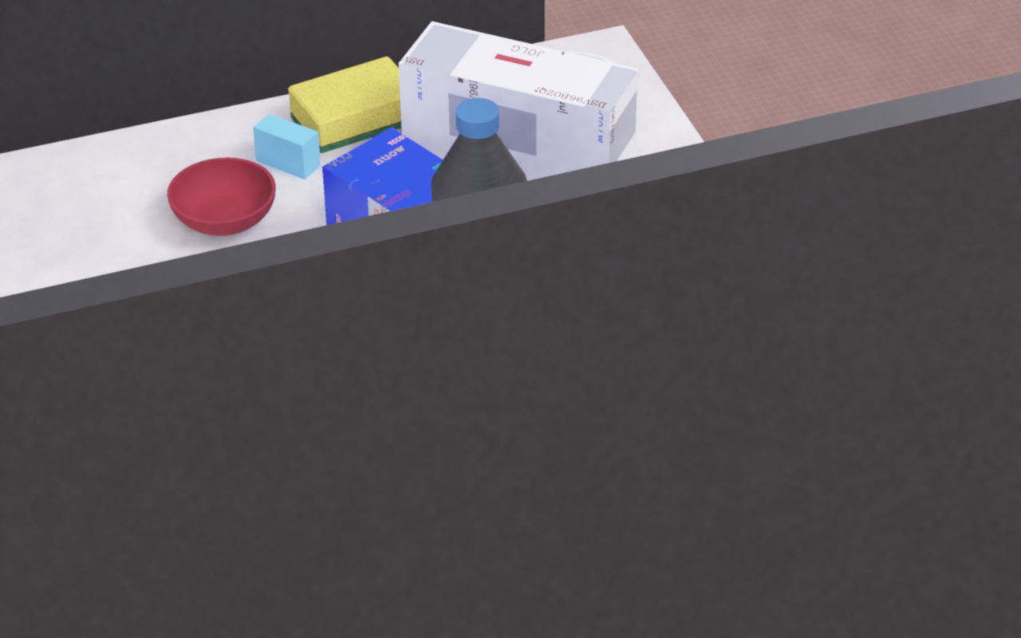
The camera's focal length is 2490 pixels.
the block @ 286,146 distance from lens = 198 centimetres.
the sponge @ 349,104 depth estimate = 201 centimetres.
lens-to-box @ 531,96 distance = 190 centimetres.
